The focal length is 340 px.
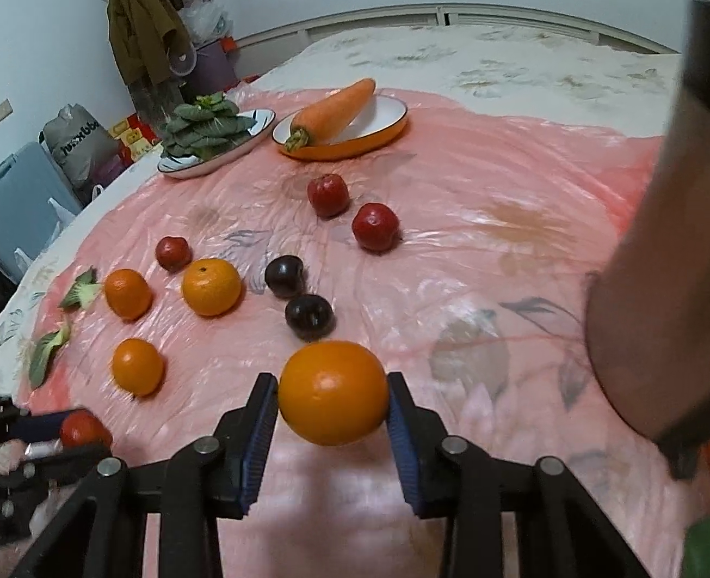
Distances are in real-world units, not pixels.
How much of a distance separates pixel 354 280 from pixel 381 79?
47.4cm

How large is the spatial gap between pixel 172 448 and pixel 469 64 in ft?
2.454

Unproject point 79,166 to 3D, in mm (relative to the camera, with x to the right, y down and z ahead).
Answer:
(-1190, -548, 1025)

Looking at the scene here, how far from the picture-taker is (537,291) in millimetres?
192

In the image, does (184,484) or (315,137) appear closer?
(184,484)

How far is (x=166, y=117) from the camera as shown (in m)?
1.510

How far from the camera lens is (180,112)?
0.348 meters

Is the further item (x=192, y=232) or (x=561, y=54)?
(x=561, y=54)

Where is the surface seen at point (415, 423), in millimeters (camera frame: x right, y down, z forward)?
(18, 38, 89)

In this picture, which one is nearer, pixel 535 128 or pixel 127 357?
pixel 127 357

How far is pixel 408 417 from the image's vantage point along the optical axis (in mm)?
92

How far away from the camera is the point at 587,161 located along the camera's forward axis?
0.254 metres

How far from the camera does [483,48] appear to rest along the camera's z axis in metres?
0.642

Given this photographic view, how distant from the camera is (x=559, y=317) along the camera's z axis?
0.590ft

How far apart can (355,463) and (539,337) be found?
0.123 metres

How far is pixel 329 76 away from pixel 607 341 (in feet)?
2.169

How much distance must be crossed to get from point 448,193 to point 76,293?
37.4 cm

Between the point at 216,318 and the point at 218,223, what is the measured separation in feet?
0.369

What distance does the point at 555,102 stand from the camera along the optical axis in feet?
1.228

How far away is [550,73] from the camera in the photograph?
0.479 m

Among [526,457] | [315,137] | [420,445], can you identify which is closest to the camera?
[420,445]

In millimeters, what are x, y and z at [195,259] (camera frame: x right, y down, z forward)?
(-140, -27, 271)

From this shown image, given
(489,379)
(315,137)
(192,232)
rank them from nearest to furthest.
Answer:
(489,379) → (192,232) → (315,137)
